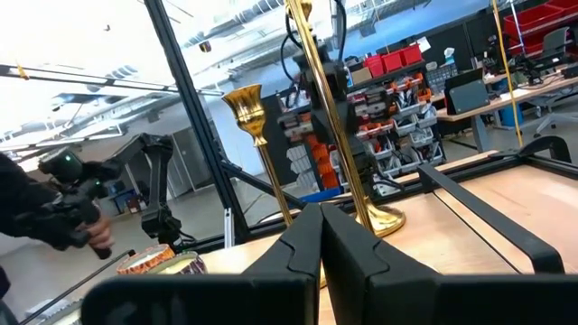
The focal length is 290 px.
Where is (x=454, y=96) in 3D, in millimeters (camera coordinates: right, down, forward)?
(1177, -495, 2092)

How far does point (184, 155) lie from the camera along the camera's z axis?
501.0 centimetres

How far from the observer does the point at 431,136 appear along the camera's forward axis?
2.21 m

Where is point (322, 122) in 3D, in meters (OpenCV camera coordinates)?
(0.050, -0.066, 0.456)

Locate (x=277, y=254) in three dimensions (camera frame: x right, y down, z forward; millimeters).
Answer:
(-3, 20, 67)

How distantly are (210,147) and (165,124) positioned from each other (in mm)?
4673

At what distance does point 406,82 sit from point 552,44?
8.215ft

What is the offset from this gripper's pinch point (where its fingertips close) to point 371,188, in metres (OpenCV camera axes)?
(0.198, 0.041, 0.644)

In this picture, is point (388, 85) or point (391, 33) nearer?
point (388, 85)

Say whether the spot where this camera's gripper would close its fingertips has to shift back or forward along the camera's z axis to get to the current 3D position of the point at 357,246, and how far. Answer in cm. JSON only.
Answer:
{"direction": "back", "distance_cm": 3.9}

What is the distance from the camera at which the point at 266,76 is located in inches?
200.60

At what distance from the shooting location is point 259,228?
847 mm

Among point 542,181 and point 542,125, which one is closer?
point 542,181

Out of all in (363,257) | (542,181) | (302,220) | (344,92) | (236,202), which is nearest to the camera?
(363,257)

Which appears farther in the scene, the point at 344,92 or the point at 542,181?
the point at 542,181

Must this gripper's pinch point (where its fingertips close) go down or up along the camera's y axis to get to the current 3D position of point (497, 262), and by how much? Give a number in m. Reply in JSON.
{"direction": "down", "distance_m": 0.042}

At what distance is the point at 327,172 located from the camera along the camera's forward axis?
2884 millimetres

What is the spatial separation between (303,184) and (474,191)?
7.807 feet

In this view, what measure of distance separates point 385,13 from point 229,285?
543.0cm

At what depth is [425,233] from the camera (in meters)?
0.53

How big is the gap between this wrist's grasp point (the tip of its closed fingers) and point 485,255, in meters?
0.15

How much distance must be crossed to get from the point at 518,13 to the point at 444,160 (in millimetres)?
3098

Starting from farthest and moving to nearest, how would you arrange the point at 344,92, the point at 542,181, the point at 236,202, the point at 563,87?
the point at 563,87 > the point at 236,202 > the point at 542,181 > the point at 344,92

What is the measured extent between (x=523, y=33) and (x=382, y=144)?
300.1cm

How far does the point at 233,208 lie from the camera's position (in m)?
0.81

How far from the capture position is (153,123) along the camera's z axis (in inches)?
197.80

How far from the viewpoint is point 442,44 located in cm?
454.3
